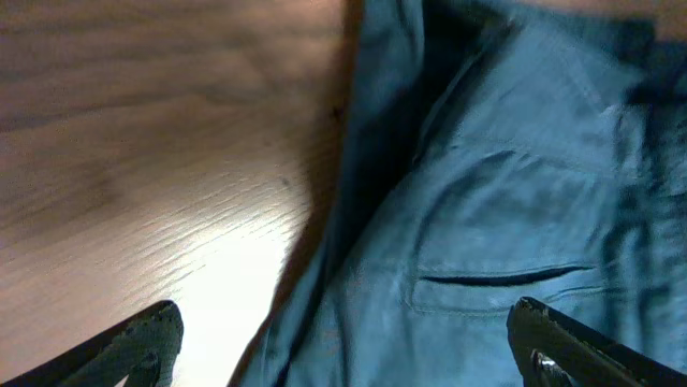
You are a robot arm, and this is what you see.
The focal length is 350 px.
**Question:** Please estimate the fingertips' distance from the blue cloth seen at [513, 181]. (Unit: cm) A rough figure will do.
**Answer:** approx. 15 cm

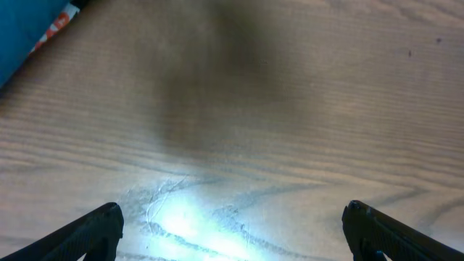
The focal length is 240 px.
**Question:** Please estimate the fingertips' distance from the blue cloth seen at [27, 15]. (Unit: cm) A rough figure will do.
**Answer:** approx. 19 cm

